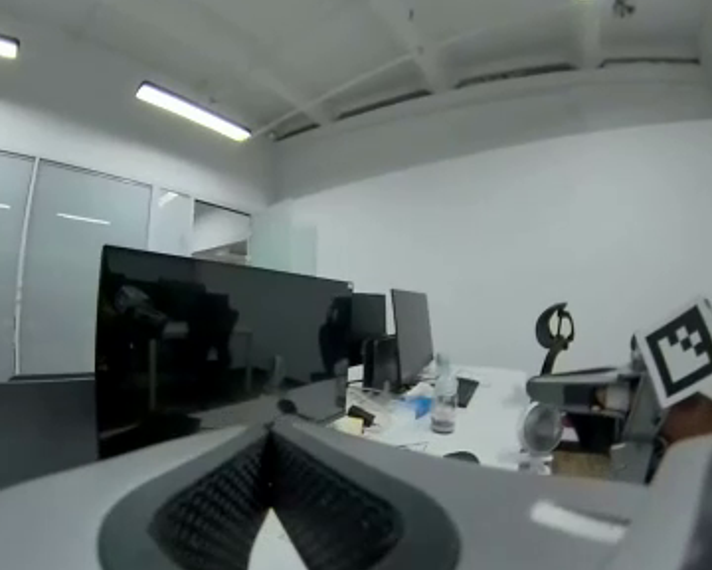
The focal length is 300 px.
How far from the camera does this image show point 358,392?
50.17 inches

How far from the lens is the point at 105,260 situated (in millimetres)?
287

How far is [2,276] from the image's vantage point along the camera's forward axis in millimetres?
1243

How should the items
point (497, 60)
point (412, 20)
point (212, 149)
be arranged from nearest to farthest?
1. point (412, 20)
2. point (497, 60)
3. point (212, 149)

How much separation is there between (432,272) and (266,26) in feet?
8.908

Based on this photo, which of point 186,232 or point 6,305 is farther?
point 186,232

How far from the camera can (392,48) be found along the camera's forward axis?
253.9cm

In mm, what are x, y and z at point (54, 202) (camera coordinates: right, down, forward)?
(-2458, -727, 1604)

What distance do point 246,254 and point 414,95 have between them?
2755mm

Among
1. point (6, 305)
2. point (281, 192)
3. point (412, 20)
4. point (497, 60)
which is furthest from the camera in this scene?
point (281, 192)

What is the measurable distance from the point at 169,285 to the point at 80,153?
2.810m

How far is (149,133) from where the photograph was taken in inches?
93.14

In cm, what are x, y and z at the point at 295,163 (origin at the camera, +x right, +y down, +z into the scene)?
(-75.0, -165.9, 382.6)

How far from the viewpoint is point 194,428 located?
389mm

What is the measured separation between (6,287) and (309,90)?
3.668 m

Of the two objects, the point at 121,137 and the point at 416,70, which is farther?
the point at 416,70

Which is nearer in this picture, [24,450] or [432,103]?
[24,450]

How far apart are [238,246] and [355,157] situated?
5.803 ft

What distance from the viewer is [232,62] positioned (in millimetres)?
2188

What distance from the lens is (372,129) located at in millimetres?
3316

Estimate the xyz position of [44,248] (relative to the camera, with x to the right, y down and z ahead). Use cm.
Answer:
(-248.6, -31.3, 155.0)

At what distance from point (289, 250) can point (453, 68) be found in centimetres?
259.5

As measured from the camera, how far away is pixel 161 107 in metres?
2.456
